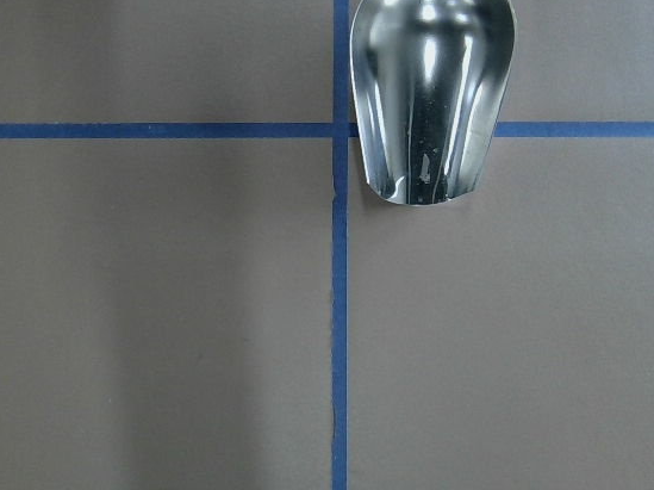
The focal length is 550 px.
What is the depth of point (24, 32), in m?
0.37
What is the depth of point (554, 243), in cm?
36.2
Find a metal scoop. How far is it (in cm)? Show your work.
Position in the image: (431, 79)
Edge pixels: (349, 61), (510, 61)
Size in the image = 510 - 349 = 161 px
True size ≈ 9.5 cm
Distance = focal length × true size / size in the image = 550 × 9.5 / 161 = 32.5 cm
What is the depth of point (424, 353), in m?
0.36
